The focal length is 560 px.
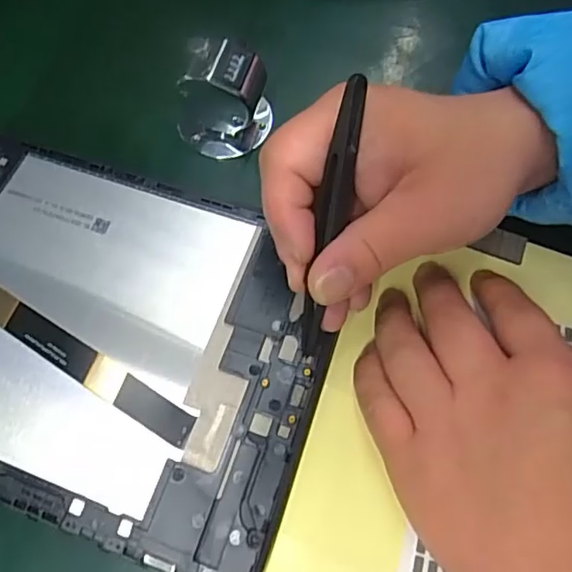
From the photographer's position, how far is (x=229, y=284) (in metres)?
0.259

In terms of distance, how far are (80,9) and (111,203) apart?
0.259m

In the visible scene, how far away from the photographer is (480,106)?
0.221 m

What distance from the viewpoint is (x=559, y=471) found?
0.204 metres

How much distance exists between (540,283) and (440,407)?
3.92 inches

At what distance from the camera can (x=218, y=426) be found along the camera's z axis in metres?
0.232

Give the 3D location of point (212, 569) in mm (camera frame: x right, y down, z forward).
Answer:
(-27, 99, 214)

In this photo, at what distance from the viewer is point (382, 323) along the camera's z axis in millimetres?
254

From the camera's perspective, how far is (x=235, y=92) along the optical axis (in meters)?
0.275

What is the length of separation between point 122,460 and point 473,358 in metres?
0.145

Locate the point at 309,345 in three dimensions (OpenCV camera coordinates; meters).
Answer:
(0.009, 0.023, 0.243)

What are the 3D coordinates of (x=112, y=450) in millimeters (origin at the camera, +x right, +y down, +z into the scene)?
(-70, 63, 231)

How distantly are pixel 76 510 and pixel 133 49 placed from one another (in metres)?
0.364

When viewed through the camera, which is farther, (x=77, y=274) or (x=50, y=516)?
(x=77, y=274)

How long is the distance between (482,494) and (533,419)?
3.2 centimetres

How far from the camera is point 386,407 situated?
240mm

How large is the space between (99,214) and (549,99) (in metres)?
0.203

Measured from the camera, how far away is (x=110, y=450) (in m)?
0.231

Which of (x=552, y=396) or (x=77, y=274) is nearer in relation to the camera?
(x=552, y=396)

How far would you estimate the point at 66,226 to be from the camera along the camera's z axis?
10.46 inches

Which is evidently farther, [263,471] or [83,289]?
[83,289]
